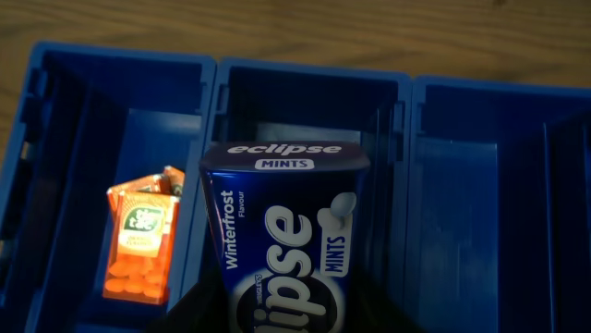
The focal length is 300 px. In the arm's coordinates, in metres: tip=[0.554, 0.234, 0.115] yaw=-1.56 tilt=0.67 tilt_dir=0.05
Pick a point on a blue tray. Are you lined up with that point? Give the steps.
Blue tray: at (405, 88)
Going straight down, the gripper lands at: (294, 262)
Offset right in the picture ≈ 0.053 m
Offset up in the picture ≈ 0.081 m
Picture right, in the arm's axes = (cos(yaw), sin(yaw)) = (cos(-1.56), sin(-1.56)) = (0.011, -1.000)
Picture up, in the arm's axes = (-sin(yaw), cos(yaw)) = (1.000, 0.011)
Move = offset right * picture right + offset up * picture up = 0.053 * (0.011, -1.000) + 0.081 * (1.000, 0.011) = (0.082, -0.052) m
Target = tip + move = (0.554, 0.234) + (0.082, -0.052) = (0.636, 0.182) m
Length of the move = sqrt(0.082^2 + (-0.052)^2) = 0.097 m
Lined up (within 0.02 m)? 0.097 >= 0.02, so no
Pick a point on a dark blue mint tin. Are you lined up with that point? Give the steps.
Dark blue mint tin: at (287, 230)
Going straight down, the gripper lands at: (294, 262)
Offset right in the picture ≈ -0.001 m
Offset up in the picture ≈ 0.011 m
Picture right, in the arm's axes = (cos(yaw), sin(yaw)) = (cos(-1.56), sin(-1.56)) = (0.011, -1.000)
Picture up, in the arm's axes = (-sin(yaw), cos(yaw)) = (1.000, 0.011)
Move = offset right * picture right + offset up * picture up = -0.001 * (0.011, -1.000) + 0.011 * (1.000, 0.011) = (0.011, 0.001) m
Target = tip + move = (0.554, 0.234) + (0.011, 0.001) = (0.565, 0.235) m
Length of the move = sqrt(0.011^2 + 0.001^2) = 0.011 m
Lined up (within 0.02 m)? 0.011 < 0.02, so yes
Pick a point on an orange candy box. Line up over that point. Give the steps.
Orange candy box: at (138, 245)
Going straight down, the gripper lands at: (294, 262)
Offset right in the picture ≈ -0.091 m
Offset up in the picture ≈ -0.002 m
Picture right, in the arm's axes = (cos(yaw), sin(yaw)) = (cos(-1.56), sin(-1.56)) = (0.011, -1.000)
Picture up, in the arm's axes = (-sin(yaw), cos(yaw)) = (1.000, 0.011)
Move = offset right * picture right + offset up * picture up = -0.091 * (0.011, -1.000) + (-0.002) * (1.000, 0.011) = (-0.003, 0.091) m
Target = tip + move = (0.554, 0.234) + (-0.003, 0.091) = (0.551, 0.325) m
Length of the move = sqrt((-0.003)^2 + 0.091^2) = 0.091 m
Lined up to begin with (within 0.02 m)? 0.091 >= 0.02, so no
